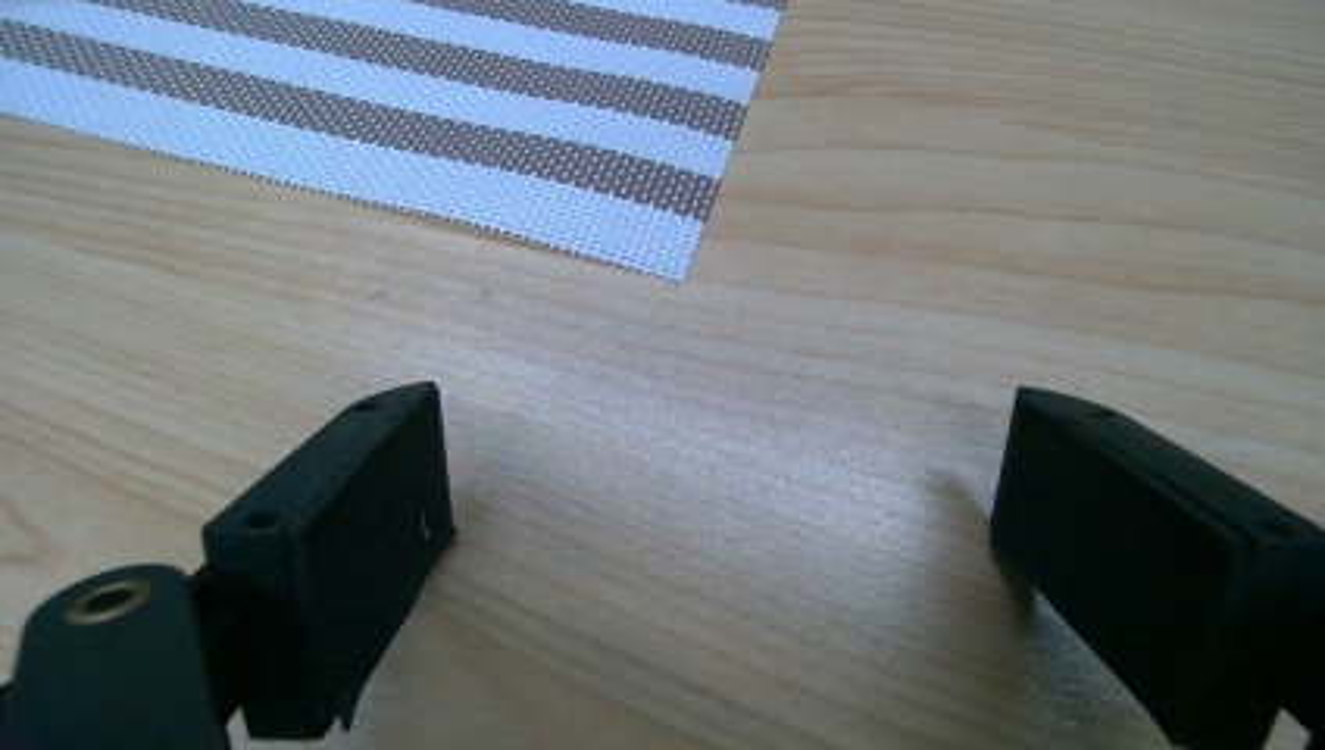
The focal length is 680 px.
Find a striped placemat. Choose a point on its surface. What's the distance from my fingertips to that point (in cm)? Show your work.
Where the fingertips would meet: pixel (715, 414), depth ≈ 11.2 cm
Striped placemat: pixel (532, 117), depth ≈ 14.3 cm
Ahead = object depth - fingertip depth = 14.3 - 11.2 = 3.1 cm
Right of the fingertips ≈ -3.6 cm
Down from the fingertips ≈ -6.1 cm
Distance = sqrt(ahead^2 + right^2 + down^2) = sqrt(3.1^2 + (-3.6)^2 + (-6.1)^2) = 7.7 cm
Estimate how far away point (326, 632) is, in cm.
6.1
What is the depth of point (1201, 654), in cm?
5.9
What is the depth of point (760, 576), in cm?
9.8
